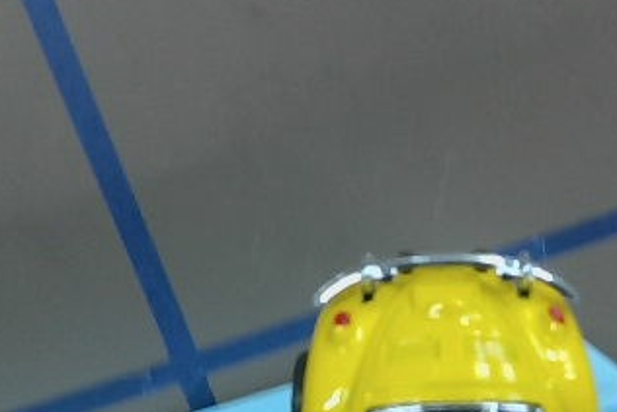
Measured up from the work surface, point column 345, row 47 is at 0.000 metres.
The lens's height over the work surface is 0.313 metres.
